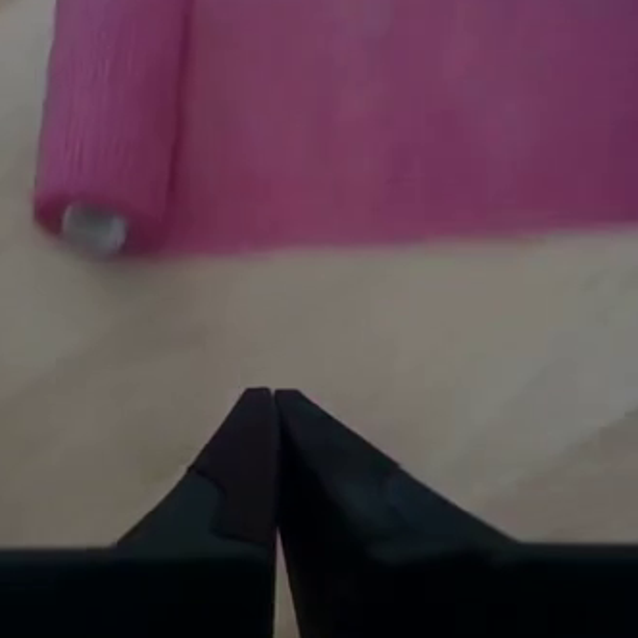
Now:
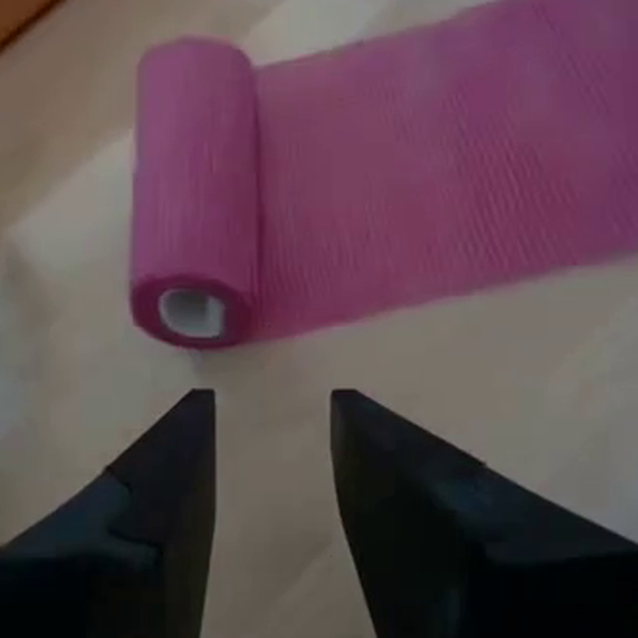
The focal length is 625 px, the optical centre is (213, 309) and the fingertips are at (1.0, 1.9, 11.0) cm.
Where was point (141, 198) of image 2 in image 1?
[54, 104]
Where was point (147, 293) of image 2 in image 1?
[49, 205]
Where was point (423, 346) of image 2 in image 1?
[309, 293]
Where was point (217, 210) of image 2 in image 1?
[132, 125]
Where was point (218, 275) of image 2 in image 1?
[125, 197]
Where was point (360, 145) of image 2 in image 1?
[286, 70]
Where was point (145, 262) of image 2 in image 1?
[52, 173]
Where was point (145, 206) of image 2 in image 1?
[57, 114]
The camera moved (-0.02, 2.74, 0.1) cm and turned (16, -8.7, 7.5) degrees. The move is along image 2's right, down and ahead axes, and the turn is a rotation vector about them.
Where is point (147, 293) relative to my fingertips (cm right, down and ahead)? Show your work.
Same point in image 1: (49, 205)
Lens distortion: small
With the camera's turn undone = (49, 205) rotated by (-16, 8.7, -7.5) degrees = (148, 397)
Disparity in y = 397 - 293 = 104 px
Pixels from centre = 397 - 309 = 88 px
Depth = (focal length × move down - pixels from centre × move ahead) / disparity = (625 × 2.74 - 88 × 0.1) / 104 = (1712.5 - 8.8) / 104 = 1703.7 / 104 = 16.4 cm
Right of the camera = (x - centre x) × depth / focal length = (147 - 213) × 16.4 / 625 = -1.7 cm
Down from the camera = (y - centre y) × depth / focal length = (293 - 309) × 16.4 / 625 = -0.4 cm
Offset = (right, down, depth) - fingertips = (-1.7, -0.4, 16.4) - (1.0, 1.9, 11.0) = (-2.7, -2.3, 5.4) cm
Is that point where the fingertips would close? no
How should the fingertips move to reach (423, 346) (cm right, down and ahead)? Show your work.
Same point in image 1: (309, 293)
Lens distortion: small
With the camera's turn undone = (309, 293) rotated by (-16, 8.7, -7.5) degrees = (423, 453)
Disparity in y = 453 - 346 = 107 px
Pixels from centre = 453 - 309 = 144 px
Depth = (focal length × move down - pixels from centre × move ahead) / disparity = (625 × 2.74 - 144 × 0.1) / 107 = (1712.5 - 14.4) / 107 = 1698.1 / 107 = 15.9 cm
Right of the camera = (x - centre x) × depth / focal length = (423 - 213) × 15.9 / 625 = 5.3 cm
Down from the camera = (y - centre y) × depth / focal length = (346 - 309) × 15.9 / 625 = 0.9 cm
Offset = (right, down, depth) - fingertips = (5.3, 0.9, 15.9) - (1.0, 1.9, 11.0) = (4.3, -1.0, 4.9) cm
Is that point where the fingertips would close? no
